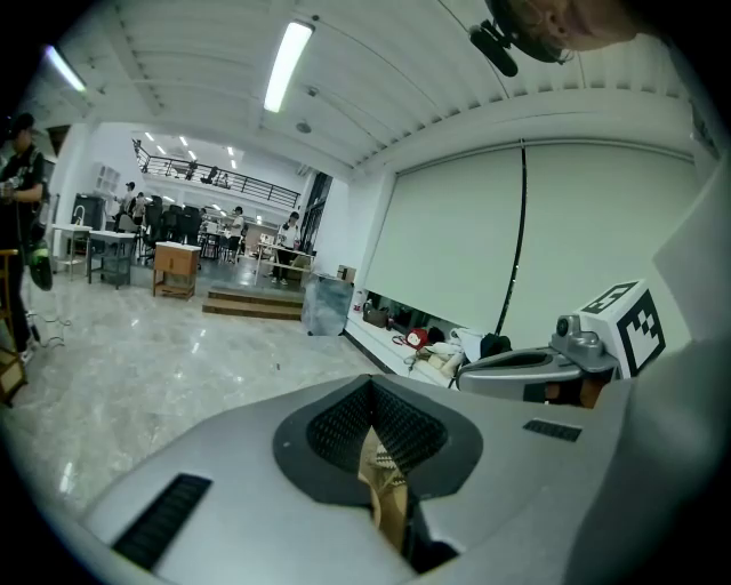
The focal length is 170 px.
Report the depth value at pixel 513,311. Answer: Roughly 106.8cm
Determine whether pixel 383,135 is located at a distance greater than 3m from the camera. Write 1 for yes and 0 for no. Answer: 0
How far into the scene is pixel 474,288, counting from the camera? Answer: Roughly 133.5cm
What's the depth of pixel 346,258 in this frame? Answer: Roughly 267.1cm
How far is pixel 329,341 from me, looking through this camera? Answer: Roughly 214.4cm
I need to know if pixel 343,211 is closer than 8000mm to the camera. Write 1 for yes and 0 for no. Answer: 1
